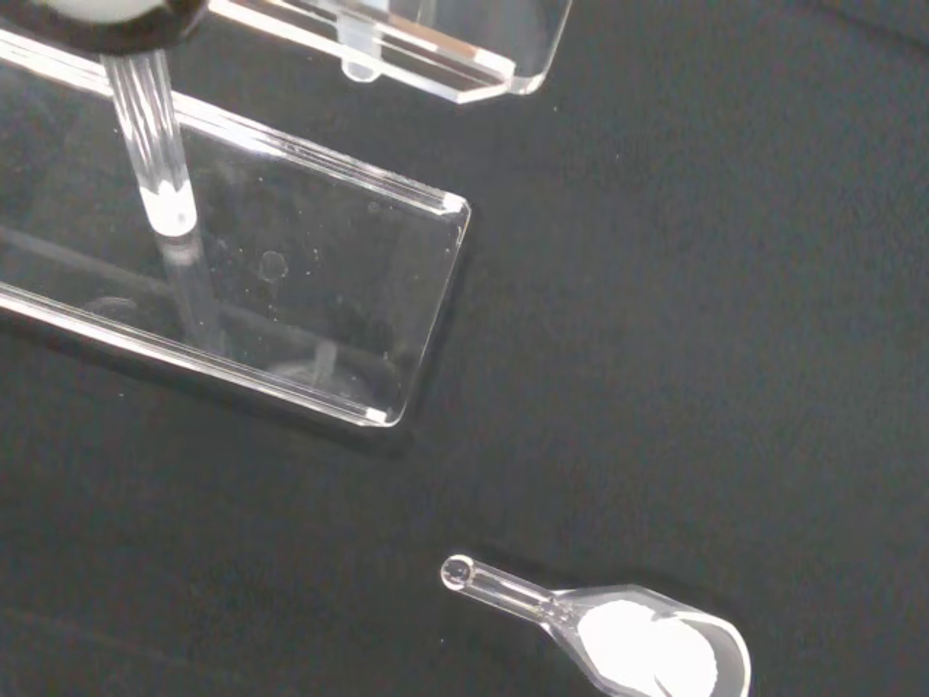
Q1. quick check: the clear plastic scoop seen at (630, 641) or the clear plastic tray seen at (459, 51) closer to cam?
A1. The clear plastic tray

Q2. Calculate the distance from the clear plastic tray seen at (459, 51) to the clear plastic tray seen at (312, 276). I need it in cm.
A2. Approximately 18.8 cm

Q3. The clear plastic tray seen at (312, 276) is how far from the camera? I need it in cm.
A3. Approximately 32.5 cm

